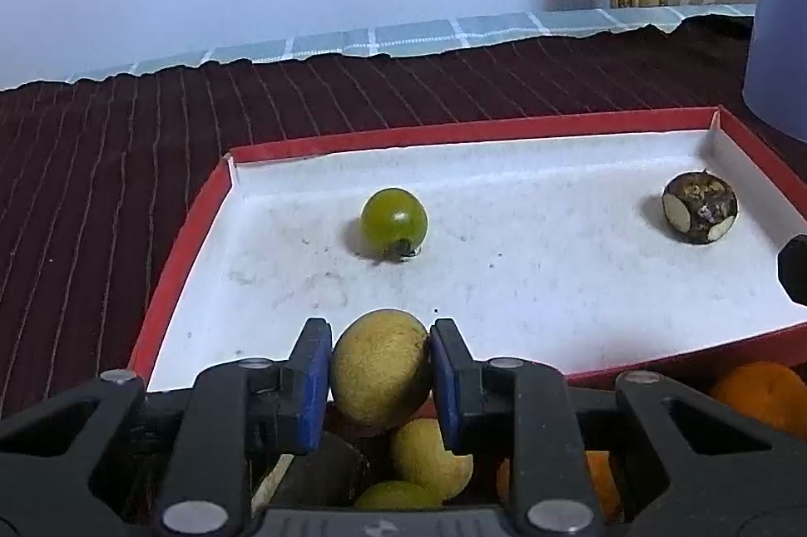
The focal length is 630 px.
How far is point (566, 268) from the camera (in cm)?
29.5
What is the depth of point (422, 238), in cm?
31.1
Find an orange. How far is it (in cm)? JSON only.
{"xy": [764, 399], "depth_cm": 17.8}
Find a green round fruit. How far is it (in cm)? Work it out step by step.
Pixel: (394, 220)
Opposite edges: (387, 188), (399, 260)
Apparent span = √((399 − 387)² + (260 − 188)²) = 73 px
True span ≈ 3.6 cm
Distance from the camera = focal length × true span / apparent span = 630 × 3.6 / 73 = 31.1 cm
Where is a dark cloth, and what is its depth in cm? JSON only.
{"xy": [53, 231], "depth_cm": 37.1}
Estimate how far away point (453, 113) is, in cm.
46.3
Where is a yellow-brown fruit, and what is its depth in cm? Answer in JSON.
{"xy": [382, 368], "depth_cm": 12.7}
